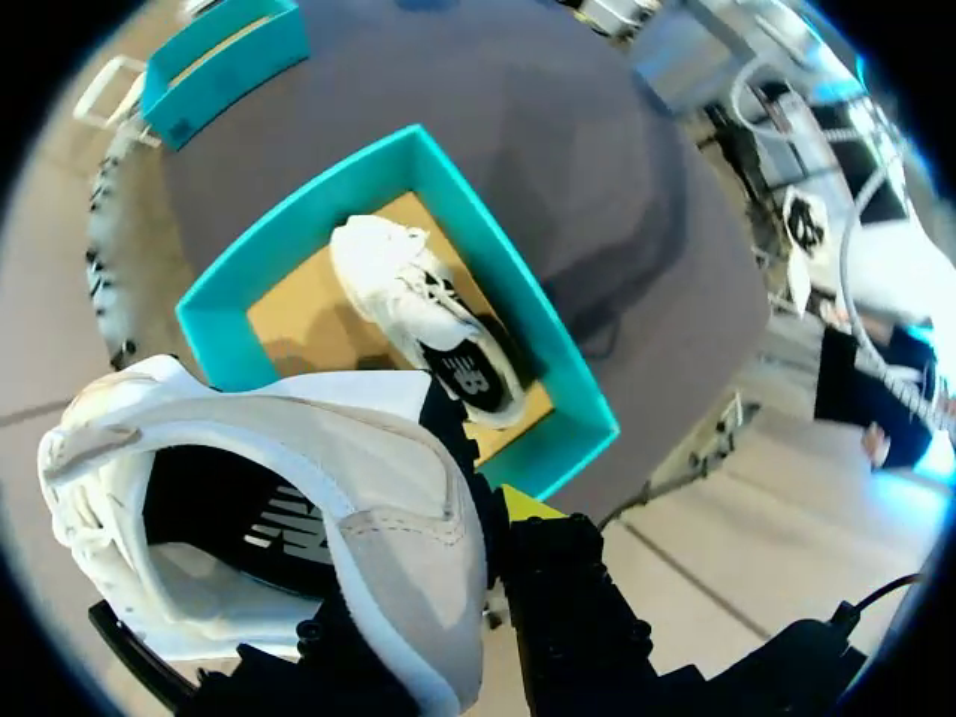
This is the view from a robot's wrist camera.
the shoebox @ column 266, row 314 z-depth (mm)	343
the shoe @ column 396, row 284 physical width (mm)	77
